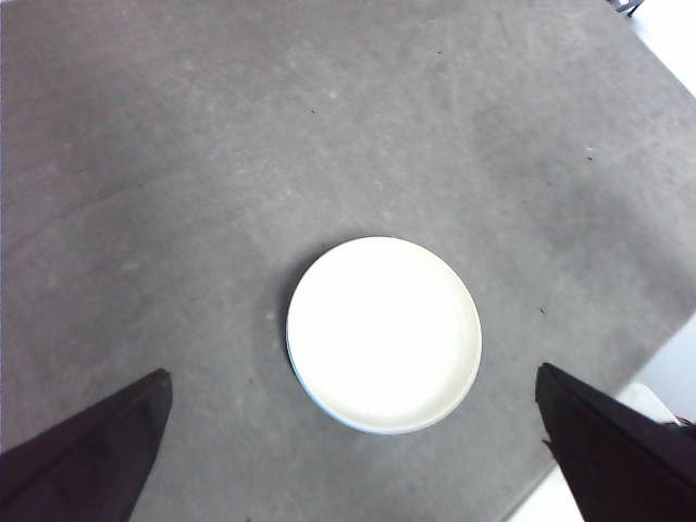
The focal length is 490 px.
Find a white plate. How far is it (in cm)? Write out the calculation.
Pixel: (383, 334)
Edges: (384, 237), (384, 433)
Size in pixels = 433 − 237 = 196 px
Physical size ≈ 20.4 cm
Distance = focal length × physical size ÷ size in pixels = 490 × 20.4 ÷ 196 = 51.0 cm
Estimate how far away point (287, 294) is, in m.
0.524
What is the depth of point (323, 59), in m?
0.657
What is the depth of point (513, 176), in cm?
65.8
